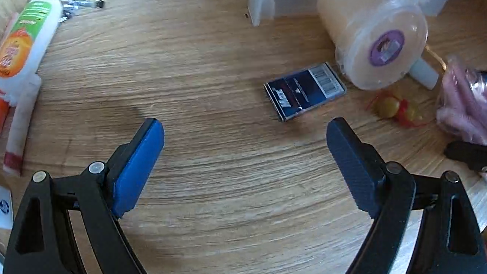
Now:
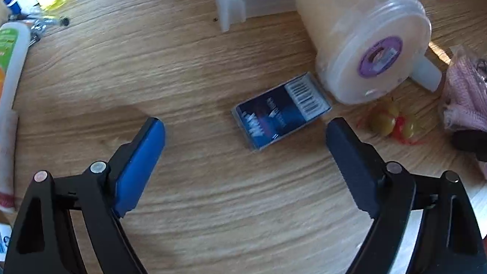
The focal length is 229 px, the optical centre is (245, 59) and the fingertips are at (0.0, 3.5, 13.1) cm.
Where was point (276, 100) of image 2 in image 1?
[300, 81]
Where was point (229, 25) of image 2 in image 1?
[260, 20]
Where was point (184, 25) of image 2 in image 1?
[218, 18]
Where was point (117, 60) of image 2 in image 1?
[155, 40]
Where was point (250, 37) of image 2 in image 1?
[278, 32]
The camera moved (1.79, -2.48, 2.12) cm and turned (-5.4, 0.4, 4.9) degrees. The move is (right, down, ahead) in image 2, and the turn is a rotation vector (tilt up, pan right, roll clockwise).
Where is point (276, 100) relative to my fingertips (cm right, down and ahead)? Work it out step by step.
Same point in image 1: (300, 81)
Lens distortion: small
Without the rotation = (300, 81) rotated by (5.4, -0.4, -4.9) degrees = (299, 55)
Disparity in y = 55 − 100 = -45 px
Pixels from centre = 55 − 59 = -4 px
Depth = (focal length × move down − pixels from centre × move ahead) / disparity = (229 × (-2.48) − (-4) × 2.12) / (-45) = (-567.92 − (-8.48)) / (-45) = -559.44 / (-45) = 12.4 cm
Right of the camera = (x − centre x) × depth / focal length = (276 − 245) × 12.4 / 229 = 1.7 cm
Down from the camera = (y − centre y) × depth / focal length = (100 − 59) × 12.4 / 229 = 2.2 cm
From the fingertips = (right, down, depth) − fingertips = (1.7, 2.2, 12.4) − (0.0, 3.5, 13.1) = (1.7, -1.3, -0.7) cm
Between the fingers? maybe
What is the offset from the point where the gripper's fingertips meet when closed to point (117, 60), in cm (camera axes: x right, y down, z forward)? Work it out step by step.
Same point in image 1: (155, 40)
Lens distortion: large, but it mostly cancels out here
Without the rotation = (155, 40) rotated by (5.4, -0.4, -4.9) degrees = (150, 26)
Disparity in y = 26 − 60 = -34 px
Pixels from centre = 26 − 59 = -33 px
Depth = (focal length × move down − pixels from centre × move ahead) / disparity = (229 × (-2.48) − (-33) × 2.12) / (-34) = (-567.92 − (-69.96)) / (-34) = -497.96 / (-34) = 14.6 cm
Right of the camera ≈ -9.1 cm
Down from the camera ≈ 0.1 cm
From the fingertips = (right, down, depth) − fingertips = (-9.1, 0.1, 14.6) − (0.0, 3.5, 13.1) = (-9.1, -3.4, 1.5) cm
Between the fingers? no
